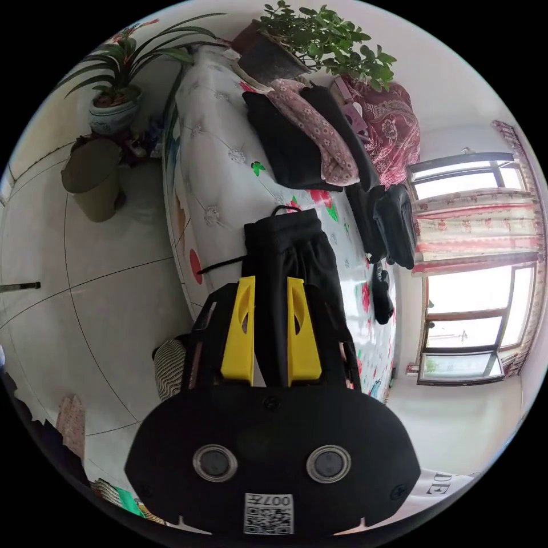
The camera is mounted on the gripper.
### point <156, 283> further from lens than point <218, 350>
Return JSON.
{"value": true}

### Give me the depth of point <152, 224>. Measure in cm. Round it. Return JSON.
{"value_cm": 70}

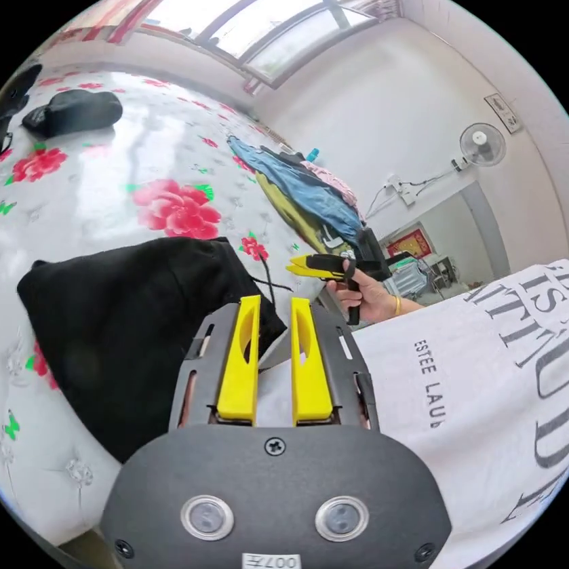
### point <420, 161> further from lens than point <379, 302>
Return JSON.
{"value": true}

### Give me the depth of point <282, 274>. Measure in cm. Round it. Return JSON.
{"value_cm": 45}

